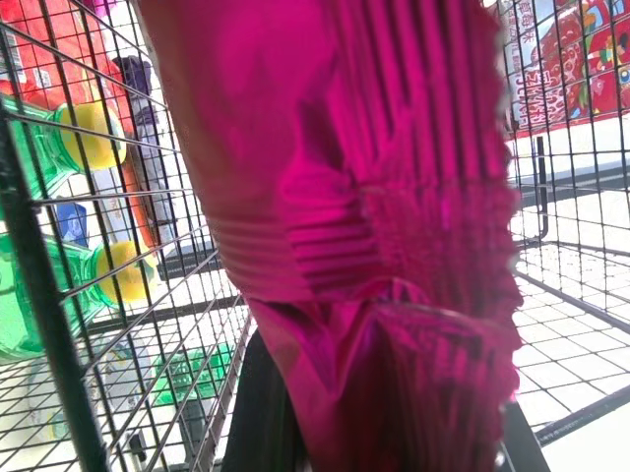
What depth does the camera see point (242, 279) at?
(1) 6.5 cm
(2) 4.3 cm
(1)
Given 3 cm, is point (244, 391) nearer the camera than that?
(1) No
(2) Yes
(1)
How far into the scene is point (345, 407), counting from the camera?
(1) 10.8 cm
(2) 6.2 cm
(2)
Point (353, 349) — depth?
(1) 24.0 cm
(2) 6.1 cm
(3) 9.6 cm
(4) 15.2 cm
(2)
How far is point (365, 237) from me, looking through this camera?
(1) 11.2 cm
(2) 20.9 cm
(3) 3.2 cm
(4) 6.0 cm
(4)
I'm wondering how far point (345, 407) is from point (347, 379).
0.5 cm
